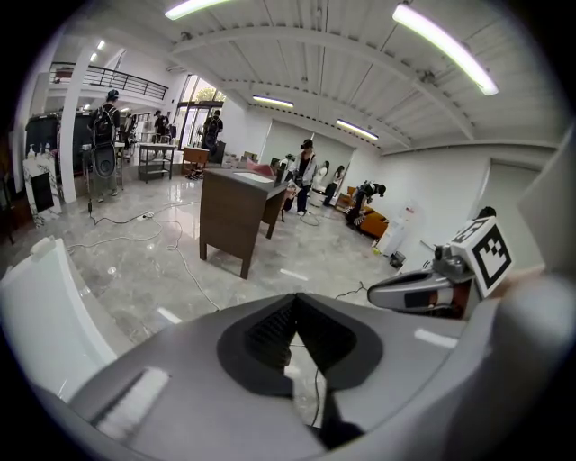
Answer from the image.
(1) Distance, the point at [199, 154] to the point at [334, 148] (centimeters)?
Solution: 441.3 centimeters
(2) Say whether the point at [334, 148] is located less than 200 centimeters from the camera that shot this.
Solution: no
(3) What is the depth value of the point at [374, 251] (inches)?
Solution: 100.7 inches
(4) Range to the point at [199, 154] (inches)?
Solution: 114.1 inches
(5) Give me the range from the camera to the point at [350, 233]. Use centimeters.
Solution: 307.4 centimeters
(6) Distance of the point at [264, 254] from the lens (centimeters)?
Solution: 140.6 centimeters
